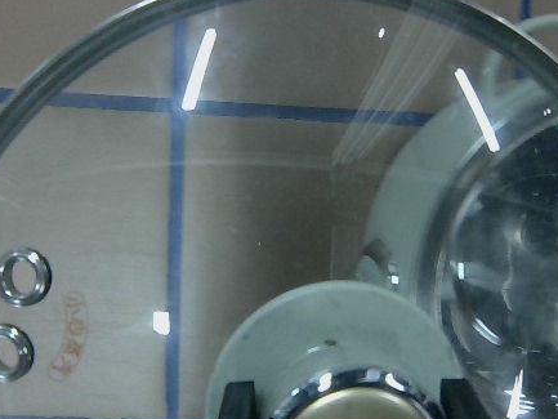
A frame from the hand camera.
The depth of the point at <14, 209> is 42.2 centimetres.
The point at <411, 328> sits 16.3 centimetres from the camera.
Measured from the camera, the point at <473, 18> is 19.0 centimetres away.
